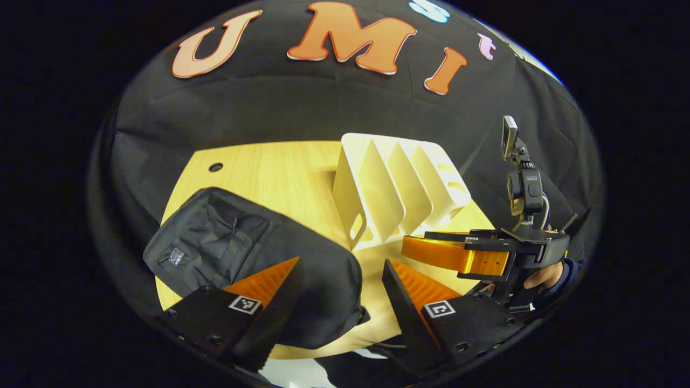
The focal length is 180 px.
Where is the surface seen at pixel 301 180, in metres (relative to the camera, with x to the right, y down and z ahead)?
(-0.133, -0.060, 0.526)

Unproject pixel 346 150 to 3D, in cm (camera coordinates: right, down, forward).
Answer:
(0.7, -12.1, 37.8)

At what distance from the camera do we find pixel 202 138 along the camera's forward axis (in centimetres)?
49.3

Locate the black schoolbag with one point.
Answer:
(253, 264)

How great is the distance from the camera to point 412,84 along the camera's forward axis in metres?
0.513

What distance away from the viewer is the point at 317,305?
0.257 m

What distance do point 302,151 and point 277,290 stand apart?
62.9 cm

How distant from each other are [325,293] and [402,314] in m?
0.247

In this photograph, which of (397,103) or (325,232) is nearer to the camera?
(325,232)

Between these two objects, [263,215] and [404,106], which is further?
[404,106]

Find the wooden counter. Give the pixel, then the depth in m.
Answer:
(281, 172), 0.533 m

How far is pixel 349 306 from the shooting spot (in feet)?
0.885

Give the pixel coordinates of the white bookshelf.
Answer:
(397, 189)

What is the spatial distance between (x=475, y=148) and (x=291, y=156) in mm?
1228

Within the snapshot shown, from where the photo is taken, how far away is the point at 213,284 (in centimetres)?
22.3

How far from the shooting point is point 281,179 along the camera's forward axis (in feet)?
1.692

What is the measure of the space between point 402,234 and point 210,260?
483mm

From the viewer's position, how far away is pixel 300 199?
1.559ft

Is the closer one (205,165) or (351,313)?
(351,313)

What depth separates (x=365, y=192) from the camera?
48.5 centimetres
